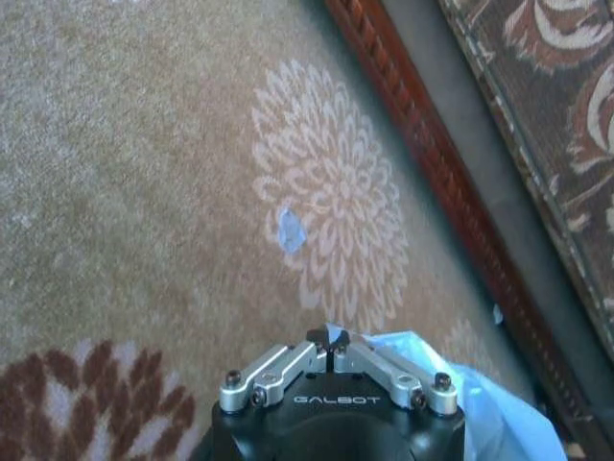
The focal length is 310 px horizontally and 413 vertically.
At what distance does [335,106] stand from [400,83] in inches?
5.47

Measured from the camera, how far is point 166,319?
34.6 centimetres

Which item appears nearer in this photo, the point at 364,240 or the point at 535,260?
the point at 364,240

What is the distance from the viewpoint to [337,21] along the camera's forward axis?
620 mm

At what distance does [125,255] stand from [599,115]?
69.8 cm

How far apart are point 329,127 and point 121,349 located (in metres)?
0.48

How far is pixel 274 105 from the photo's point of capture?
55.3cm

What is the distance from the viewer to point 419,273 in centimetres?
75.7

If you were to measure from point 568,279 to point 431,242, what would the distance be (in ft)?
1.03

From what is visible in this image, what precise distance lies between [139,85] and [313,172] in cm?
29.3

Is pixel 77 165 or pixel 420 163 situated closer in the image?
pixel 77 165

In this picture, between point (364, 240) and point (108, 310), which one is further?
point (364, 240)

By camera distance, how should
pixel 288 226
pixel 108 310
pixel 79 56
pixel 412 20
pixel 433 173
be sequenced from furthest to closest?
pixel 433 173
pixel 412 20
pixel 288 226
pixel 79 56
pixel 108 310

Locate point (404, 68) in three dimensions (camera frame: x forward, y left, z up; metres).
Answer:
(0.622, -0.186, 0.246)

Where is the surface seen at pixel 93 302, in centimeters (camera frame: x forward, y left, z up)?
(30.4, 21.4, -5.1)

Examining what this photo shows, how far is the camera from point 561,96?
1.622 ft

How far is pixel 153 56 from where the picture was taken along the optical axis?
416 mm

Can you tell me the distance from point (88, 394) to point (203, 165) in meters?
0.24

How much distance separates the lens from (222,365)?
37.7 cm

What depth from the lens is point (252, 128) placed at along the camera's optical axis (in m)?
0.50

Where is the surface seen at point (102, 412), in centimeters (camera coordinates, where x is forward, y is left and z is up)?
(28.8, 19.5, -12.5)

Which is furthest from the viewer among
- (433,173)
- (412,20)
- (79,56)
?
(433,173)

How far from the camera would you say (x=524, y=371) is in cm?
107.9
